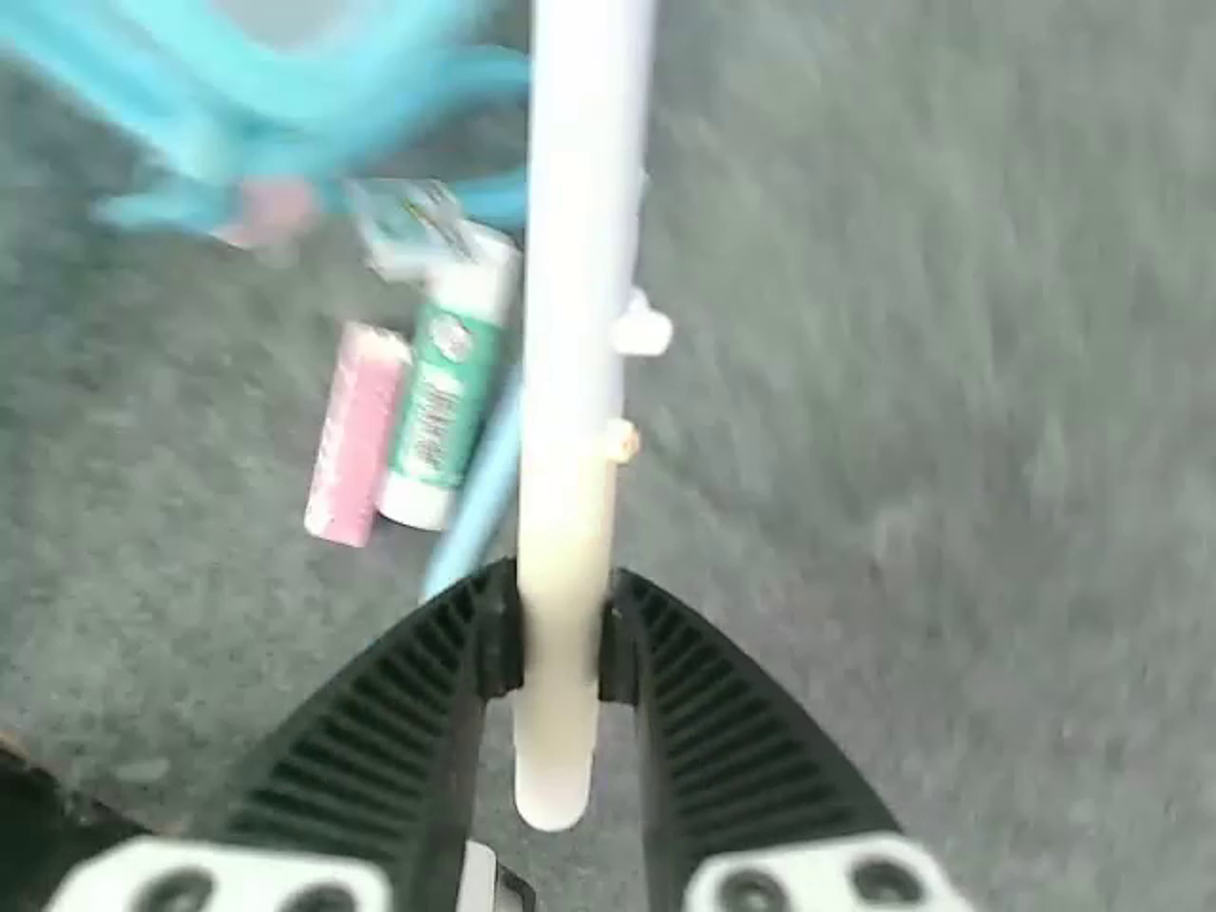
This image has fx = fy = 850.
Operator: Sharing only one half of the picture, right or left, which half would mostly show the pink eraser? Format: JSON
Robot: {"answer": "left"}
Operator: Scrolling through this picture from its lower end, which of the paper tag near (407,219) or the pink eraser do you come across first? Format: JSON
Robot: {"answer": "the pink eraser"}
Operator: Facing the lens head-on, would the paper tag near (407,219) be off to your right or left? Format: JSON
Robot: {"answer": "right"}
